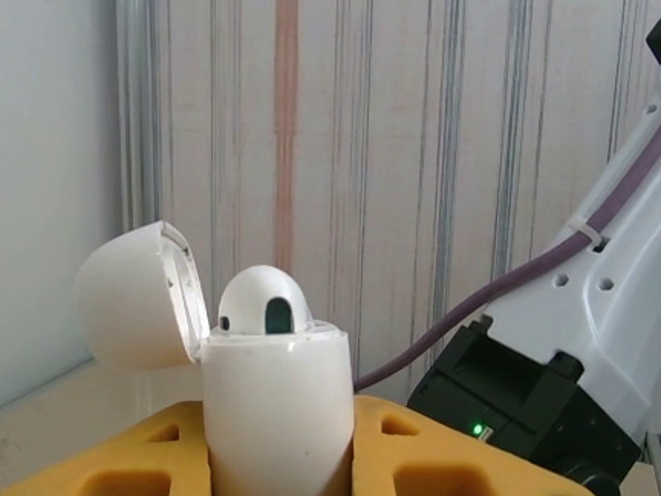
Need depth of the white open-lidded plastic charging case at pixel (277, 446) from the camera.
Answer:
72 millimeters
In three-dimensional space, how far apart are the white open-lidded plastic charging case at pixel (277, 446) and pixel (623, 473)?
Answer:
237 millimeters
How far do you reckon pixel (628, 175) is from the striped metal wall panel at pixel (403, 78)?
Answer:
521 millimeters
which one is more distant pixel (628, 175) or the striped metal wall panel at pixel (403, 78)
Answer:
the striped metal wall panel at pixel (403, 78)
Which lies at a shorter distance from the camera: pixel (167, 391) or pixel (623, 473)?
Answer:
pixel (623, 473)
